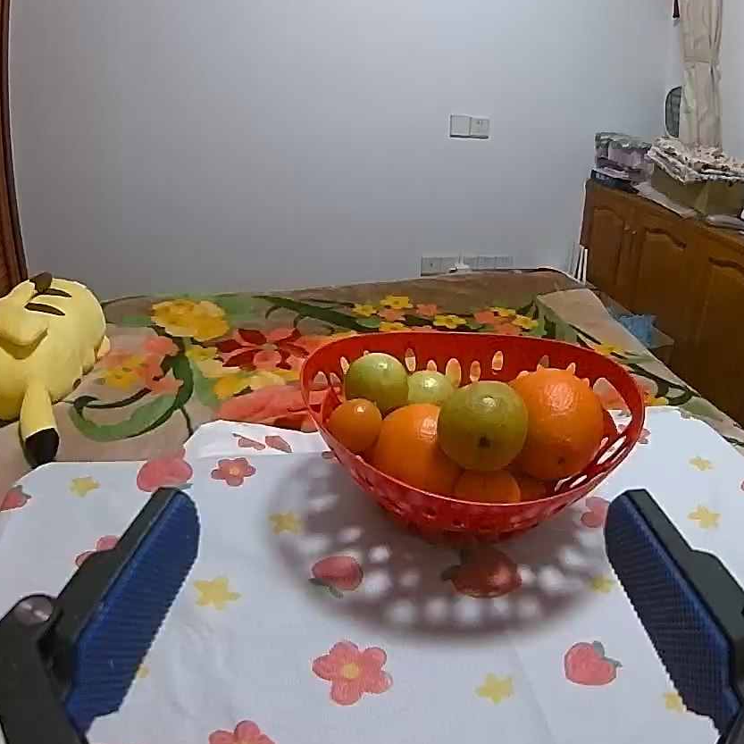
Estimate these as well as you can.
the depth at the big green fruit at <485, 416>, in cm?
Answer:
32.6
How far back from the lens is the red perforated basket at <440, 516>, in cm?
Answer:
31.1
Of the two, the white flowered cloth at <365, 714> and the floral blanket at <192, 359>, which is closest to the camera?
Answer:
white flowered cloth
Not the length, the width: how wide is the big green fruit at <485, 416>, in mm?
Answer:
55
